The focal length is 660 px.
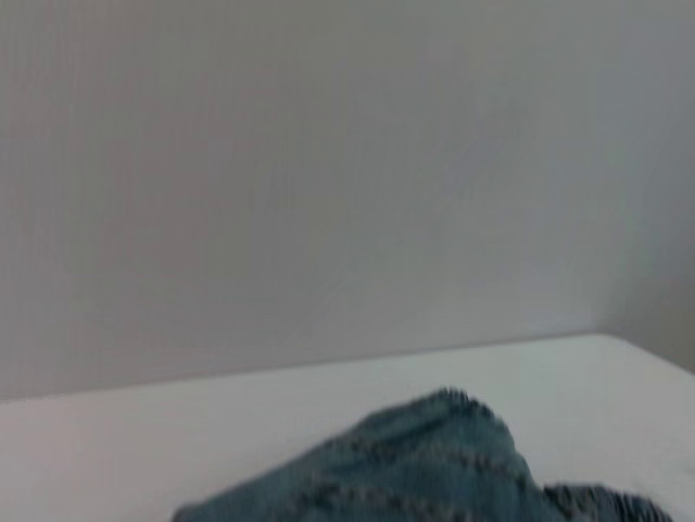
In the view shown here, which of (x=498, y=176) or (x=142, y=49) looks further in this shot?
(x=498, y=176)

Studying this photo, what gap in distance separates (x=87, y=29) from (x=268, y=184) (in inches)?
5.69

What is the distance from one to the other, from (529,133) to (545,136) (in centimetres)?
2.1

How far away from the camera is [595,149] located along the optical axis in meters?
0.623

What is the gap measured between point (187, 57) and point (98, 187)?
92 mm

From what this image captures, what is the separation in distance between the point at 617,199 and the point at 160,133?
474 millimetres

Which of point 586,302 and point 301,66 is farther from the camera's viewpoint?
point 586,302

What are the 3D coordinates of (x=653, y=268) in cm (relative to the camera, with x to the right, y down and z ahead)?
(35.5, 0.4, 75.9)

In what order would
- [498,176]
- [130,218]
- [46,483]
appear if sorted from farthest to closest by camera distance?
[498,176] > [130,218] > [46,483]

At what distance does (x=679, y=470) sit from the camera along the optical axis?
47.5 centimetres

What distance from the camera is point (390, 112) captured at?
18.92 inches

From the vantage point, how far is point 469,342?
63.1 cm

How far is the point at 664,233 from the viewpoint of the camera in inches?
29.23

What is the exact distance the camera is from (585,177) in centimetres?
63.1

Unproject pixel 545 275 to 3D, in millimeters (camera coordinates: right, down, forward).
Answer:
(202, 11, 656)

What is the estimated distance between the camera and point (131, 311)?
431mm

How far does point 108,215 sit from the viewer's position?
39.8cm

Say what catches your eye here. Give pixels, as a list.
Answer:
- shorts (434, 469)
